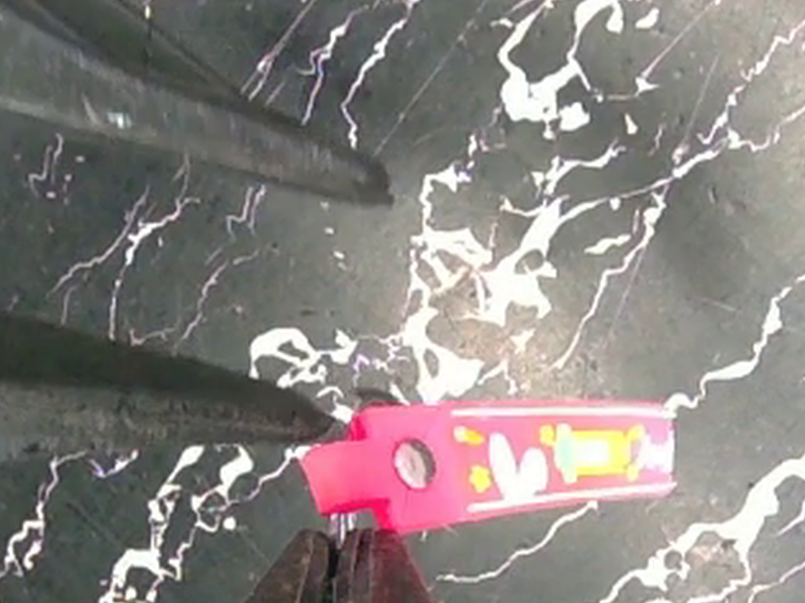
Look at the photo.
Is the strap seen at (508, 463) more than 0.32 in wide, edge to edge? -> Yes
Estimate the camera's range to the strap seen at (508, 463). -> About 16.2 cm from the camera.
